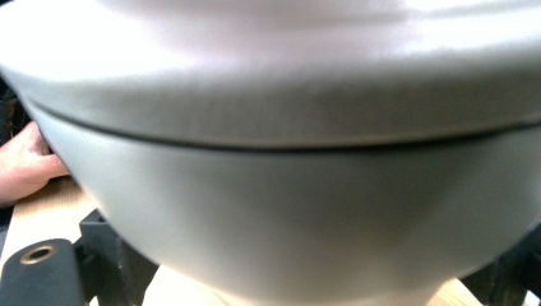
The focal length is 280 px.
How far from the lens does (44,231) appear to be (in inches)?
10.07

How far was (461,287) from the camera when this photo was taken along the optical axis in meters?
0.188

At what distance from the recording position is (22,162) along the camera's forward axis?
0.881 ft

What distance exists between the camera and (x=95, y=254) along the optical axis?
0.242 feet

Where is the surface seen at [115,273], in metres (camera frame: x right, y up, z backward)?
(-0.041, -0.032, -0.074)

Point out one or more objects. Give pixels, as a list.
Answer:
- jar (287,191)

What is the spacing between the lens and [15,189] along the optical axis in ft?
0.906

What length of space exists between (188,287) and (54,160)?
189 millimetres

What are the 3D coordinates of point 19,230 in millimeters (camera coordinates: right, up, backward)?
(-234, -72, -258)

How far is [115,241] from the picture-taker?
7.2cm

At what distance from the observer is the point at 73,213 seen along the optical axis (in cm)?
27.2

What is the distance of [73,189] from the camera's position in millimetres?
301
